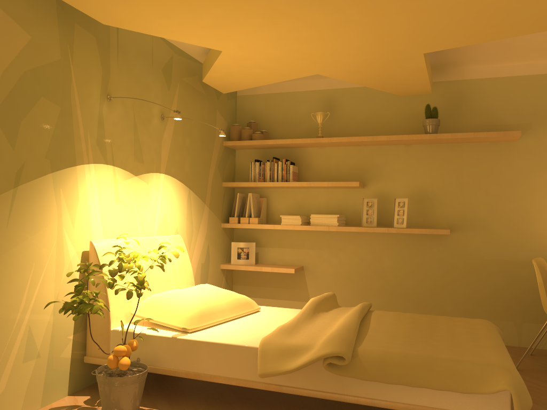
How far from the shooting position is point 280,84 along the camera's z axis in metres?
4.76

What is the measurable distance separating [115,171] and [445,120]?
2861 mm

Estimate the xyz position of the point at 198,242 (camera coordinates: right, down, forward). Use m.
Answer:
(-0.66, 0.33, 4.17)

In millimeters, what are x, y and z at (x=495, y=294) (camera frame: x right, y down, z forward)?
(1901, 771, 4058)

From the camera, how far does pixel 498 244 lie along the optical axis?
4060 millimetres

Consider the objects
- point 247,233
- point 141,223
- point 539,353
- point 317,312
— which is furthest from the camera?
point 247,233

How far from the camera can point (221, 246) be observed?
4.61 metres

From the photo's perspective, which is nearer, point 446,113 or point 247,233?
point 446,113

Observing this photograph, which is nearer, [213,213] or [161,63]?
[161,63]

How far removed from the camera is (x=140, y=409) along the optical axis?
8.38 feet

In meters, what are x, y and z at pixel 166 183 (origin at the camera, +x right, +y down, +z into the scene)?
(-0.83, -0.17, 3.68)

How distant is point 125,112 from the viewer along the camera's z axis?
3188 millimetres

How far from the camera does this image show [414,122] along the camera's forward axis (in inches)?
170

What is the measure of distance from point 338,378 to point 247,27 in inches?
78.1

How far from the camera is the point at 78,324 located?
280 centimetres

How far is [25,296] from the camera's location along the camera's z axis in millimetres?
2437

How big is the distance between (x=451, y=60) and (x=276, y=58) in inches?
64.6

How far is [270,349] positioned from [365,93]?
9.51 ft

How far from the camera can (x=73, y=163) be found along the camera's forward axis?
2.74 metres

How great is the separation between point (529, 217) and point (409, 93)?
146 cm

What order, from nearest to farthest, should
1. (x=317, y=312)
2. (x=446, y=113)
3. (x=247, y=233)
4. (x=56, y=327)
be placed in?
(x=56, y=327)
(x=317, y=312)
(x=446, y=113)
(x=247, y=233)

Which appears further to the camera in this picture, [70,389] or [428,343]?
[70,389]

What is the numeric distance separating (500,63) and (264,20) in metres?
2.43
